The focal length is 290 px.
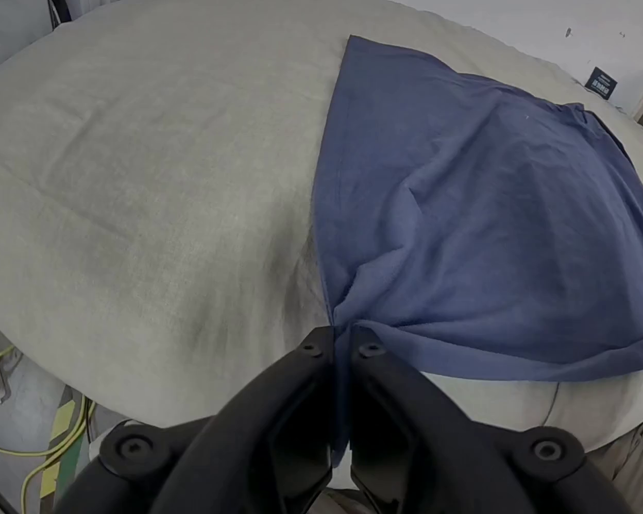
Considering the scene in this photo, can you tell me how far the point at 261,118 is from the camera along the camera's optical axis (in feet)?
0.807

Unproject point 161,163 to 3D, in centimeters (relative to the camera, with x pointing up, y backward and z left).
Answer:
(6.9, -20.3, 13.0)

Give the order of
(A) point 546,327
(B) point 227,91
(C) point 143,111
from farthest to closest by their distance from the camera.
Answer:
1. (B) point 227,91
2. (C) point 143,111
3. (A) point 546,327

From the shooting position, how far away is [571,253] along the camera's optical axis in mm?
210

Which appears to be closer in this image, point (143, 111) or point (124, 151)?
point (124, 151)

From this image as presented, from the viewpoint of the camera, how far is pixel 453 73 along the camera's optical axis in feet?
1.176

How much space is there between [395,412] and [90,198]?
23.6 centimetres

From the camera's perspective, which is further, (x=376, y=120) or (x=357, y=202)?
(x=376, y=120)

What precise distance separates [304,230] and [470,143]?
210 mm

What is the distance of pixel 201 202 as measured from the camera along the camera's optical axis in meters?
0.194

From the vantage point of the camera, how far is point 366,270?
0.590 ft

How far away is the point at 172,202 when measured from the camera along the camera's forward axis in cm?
19.0

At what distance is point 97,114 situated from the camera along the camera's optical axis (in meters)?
0.217

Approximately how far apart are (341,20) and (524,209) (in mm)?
473

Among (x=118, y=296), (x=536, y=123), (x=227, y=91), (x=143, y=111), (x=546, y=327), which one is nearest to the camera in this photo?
(x=118, y=296)

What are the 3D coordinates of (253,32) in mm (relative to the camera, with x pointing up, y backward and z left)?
(332, -343, 112)

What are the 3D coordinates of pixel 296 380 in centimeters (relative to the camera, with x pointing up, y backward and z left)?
(-3.6, -8.1, 0.7)

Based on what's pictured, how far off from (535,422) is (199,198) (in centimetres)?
29.1

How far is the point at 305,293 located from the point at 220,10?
540 millimetres

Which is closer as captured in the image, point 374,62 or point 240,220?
point 240,220

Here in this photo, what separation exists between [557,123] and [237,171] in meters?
0.516

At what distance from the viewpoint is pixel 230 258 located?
179 millimetres

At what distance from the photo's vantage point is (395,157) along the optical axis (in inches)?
9.40
